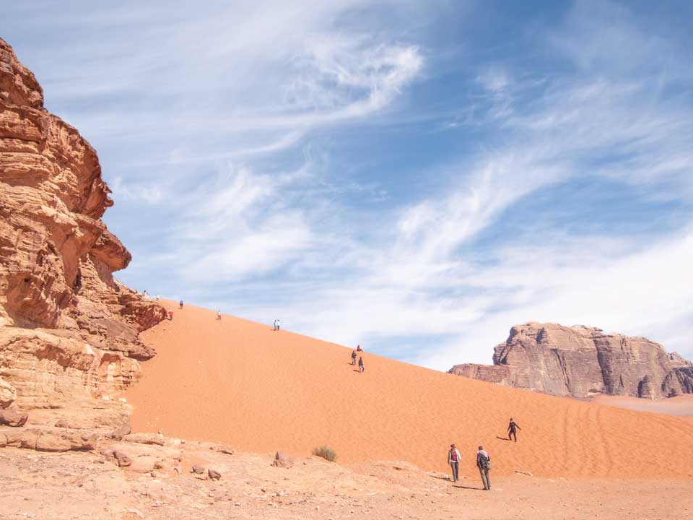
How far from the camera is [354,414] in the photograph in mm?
20730

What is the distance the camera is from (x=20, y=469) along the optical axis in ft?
22.9

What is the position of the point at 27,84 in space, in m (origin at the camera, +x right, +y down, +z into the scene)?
(-7.18, -3.94, 11.49)

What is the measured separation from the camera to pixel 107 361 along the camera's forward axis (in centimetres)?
1627

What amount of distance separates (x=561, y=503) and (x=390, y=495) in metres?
3.73

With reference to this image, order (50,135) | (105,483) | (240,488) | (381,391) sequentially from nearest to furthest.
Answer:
(105,483) < (240,488) < (50,135) < (381,391)

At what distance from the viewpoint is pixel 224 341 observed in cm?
2724

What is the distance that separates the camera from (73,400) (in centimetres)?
991

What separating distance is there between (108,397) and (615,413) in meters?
21.2

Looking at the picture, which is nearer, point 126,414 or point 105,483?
point 105,483

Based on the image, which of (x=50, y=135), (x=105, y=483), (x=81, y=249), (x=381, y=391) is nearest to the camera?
(x=105, y=483)

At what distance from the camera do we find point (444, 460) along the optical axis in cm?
1699

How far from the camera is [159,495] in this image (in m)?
7.69

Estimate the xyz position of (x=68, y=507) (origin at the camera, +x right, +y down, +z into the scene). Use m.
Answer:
(-3.30, 2.94, 6.05)

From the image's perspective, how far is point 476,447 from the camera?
18303 mm

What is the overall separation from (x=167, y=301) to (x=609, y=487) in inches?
1351

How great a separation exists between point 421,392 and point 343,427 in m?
6.89

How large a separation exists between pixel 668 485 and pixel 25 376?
51.6ft

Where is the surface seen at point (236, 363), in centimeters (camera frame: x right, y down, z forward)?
(-523, 494, 2412)

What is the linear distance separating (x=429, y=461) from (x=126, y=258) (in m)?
13.9

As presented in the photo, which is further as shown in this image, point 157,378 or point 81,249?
point 157,378

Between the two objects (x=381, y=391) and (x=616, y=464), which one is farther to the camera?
(x=381, y=391)

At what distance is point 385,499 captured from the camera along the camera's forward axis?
1036 centimetres
